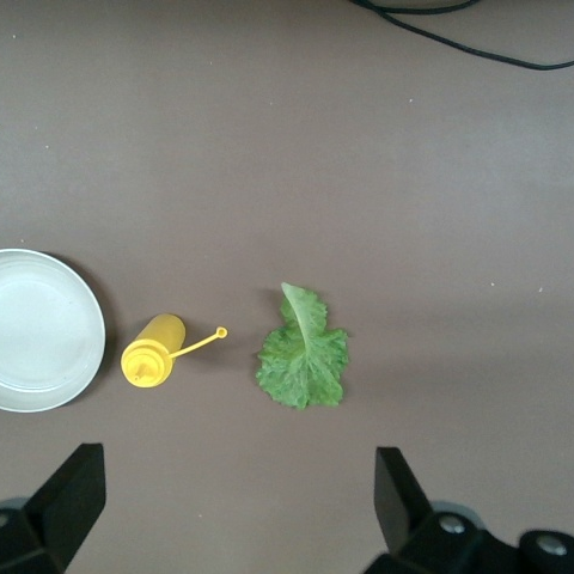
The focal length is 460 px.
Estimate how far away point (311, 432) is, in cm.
60.3
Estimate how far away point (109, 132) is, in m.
0.54
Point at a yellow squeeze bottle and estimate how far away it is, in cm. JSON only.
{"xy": [147, 358], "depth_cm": 42.5}
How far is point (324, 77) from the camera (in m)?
0.54
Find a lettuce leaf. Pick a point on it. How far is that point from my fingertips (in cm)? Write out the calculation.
Where the fingertips would meet: at (243, 457), depth: about 16.4 cm
Lettuce leaf: at (304, 355), depth: about 56.4 cm
Forward = object depth - fingertip depth = 56.4 - 16.4 = 40.0 cm
Right of the fingertips: about 4.7 cm
Down from the fingertips: about 2.2 cm
Straight-line distance = sqrt(forward^2 + right^2 + down^2) = sqrt(40.0^2 + 4.7^2 + 2.2^2) = 40.3 cm
